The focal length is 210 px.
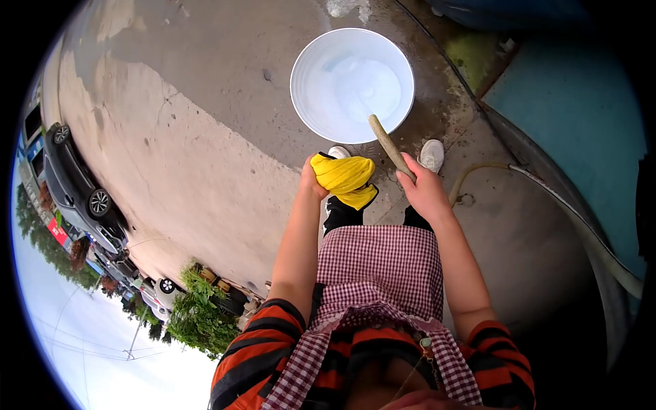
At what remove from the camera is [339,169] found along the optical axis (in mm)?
424

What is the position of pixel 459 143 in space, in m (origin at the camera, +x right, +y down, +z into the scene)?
(0.531, -0.275, 0.727)

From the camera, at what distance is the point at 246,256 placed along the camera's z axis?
1.86m

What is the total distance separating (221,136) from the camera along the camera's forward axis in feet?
3.43

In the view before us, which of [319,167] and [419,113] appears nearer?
[319,167]

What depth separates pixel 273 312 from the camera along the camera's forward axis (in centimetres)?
24.3

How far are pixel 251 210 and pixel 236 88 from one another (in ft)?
2.66

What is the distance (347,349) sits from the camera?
0.21m

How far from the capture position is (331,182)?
17.28 inches

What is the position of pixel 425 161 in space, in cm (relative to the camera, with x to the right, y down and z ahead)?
(37.2, -19.0, 76.5)

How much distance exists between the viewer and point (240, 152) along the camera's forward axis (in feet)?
3.58

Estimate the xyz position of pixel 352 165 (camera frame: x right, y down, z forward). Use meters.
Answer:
(0.041, -0.090, 0.422)

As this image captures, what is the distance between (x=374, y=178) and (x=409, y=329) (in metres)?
0.80

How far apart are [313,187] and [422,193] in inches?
9.07

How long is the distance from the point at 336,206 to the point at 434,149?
0.44 m

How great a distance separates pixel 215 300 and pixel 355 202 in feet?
11.56

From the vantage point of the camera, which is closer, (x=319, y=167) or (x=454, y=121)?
(x=319, y=167)

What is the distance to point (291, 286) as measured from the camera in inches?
12.67

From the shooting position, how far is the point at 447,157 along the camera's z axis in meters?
0.79

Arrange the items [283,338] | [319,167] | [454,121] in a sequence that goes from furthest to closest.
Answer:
[454,121], [319,167], [283,338]

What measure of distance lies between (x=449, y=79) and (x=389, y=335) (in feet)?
2.84

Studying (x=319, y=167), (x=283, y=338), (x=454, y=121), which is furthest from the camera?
(x=454, y=121)
